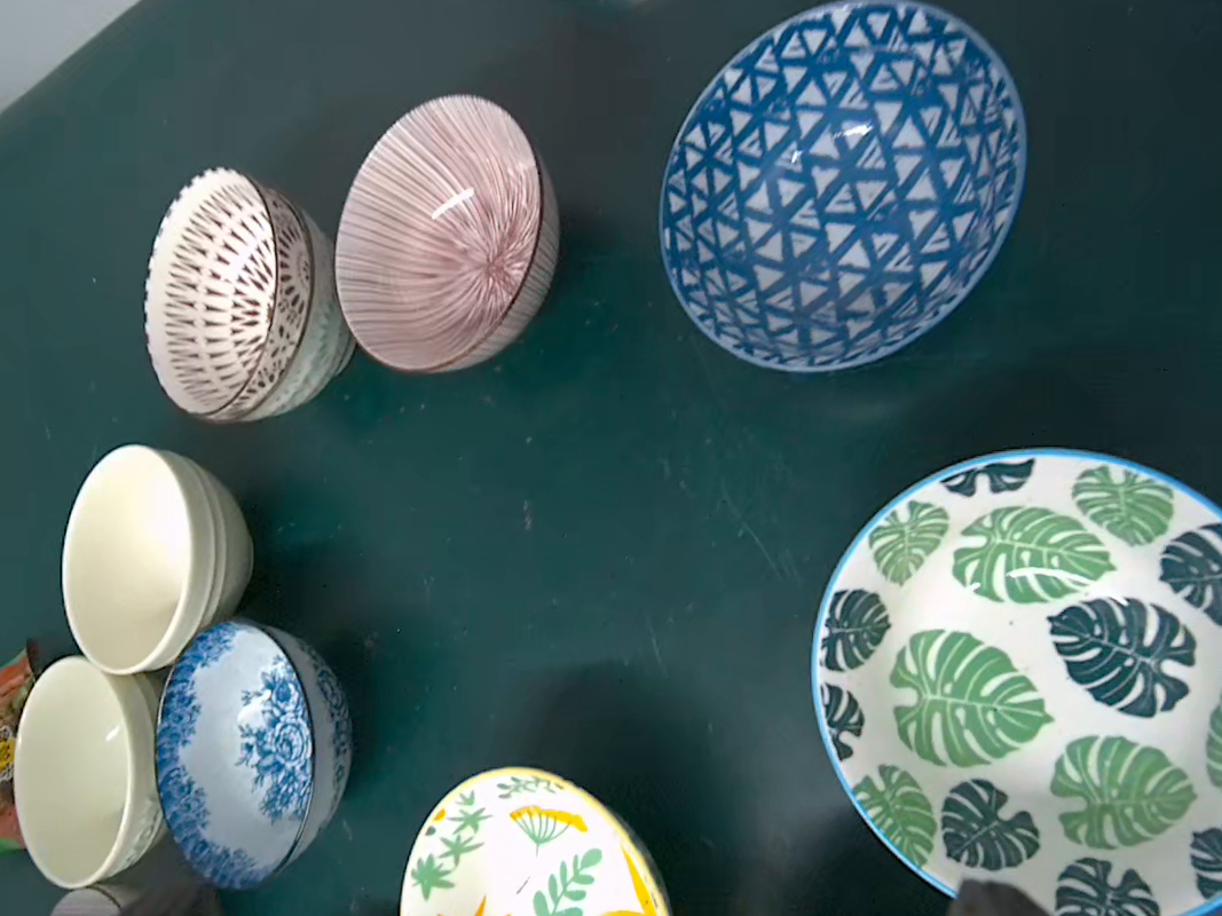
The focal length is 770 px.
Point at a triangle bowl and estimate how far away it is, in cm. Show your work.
Location: (840, 179)
Endpoints: (705, 89), (980, 280)
Span in the image = sqrt((980 - 705)^2 + (280 - 89)^2) = 335 px
Actual span ≈ 11.7 cm
Depth = focal length * actual span / span in the image = 770 * 11.7 / 335 = 26.9 cm
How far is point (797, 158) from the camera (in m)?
0.292
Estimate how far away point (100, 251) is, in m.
0.567
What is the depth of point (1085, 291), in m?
0.270
